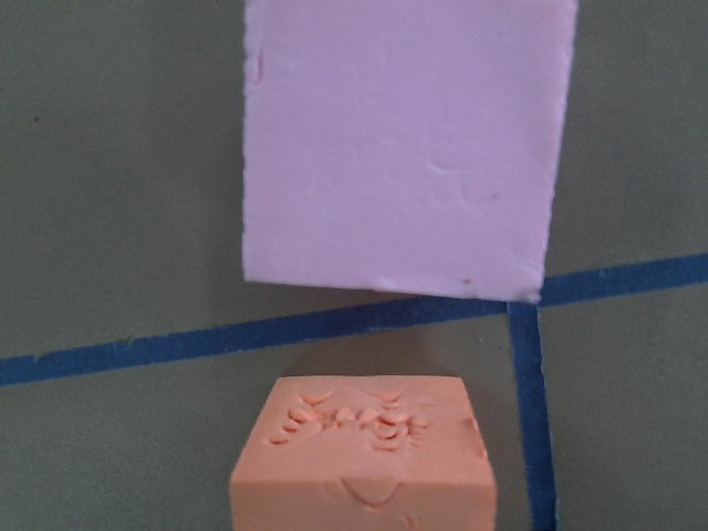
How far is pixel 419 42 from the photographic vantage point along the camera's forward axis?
9.8 centimetres

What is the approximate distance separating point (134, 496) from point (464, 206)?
0.530 ft

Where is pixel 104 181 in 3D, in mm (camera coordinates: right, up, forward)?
(-80, 28, 164)

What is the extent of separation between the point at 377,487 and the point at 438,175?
0.067m

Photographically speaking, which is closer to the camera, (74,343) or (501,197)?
(501,197)

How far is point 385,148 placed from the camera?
10.2 cm

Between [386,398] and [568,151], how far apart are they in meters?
0.093

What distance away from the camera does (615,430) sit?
0.567 ft

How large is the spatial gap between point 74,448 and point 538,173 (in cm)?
17.9

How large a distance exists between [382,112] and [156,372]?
124 mm

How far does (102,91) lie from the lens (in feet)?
0.522

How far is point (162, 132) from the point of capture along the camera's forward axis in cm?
16.1

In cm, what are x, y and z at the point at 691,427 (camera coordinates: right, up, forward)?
(11.3, -5.3, 17.1)

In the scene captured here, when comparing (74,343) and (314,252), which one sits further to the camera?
(74,343)

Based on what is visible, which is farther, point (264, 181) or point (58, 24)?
point (58, 24)

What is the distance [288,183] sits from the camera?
0.342 ft

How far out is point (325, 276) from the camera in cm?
10.7

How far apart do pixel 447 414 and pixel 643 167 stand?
0.096m

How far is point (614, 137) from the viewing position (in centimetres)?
15.5

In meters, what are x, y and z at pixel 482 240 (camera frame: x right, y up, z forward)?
(0.026, 0.006, 0.104)

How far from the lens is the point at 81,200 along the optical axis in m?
0.166
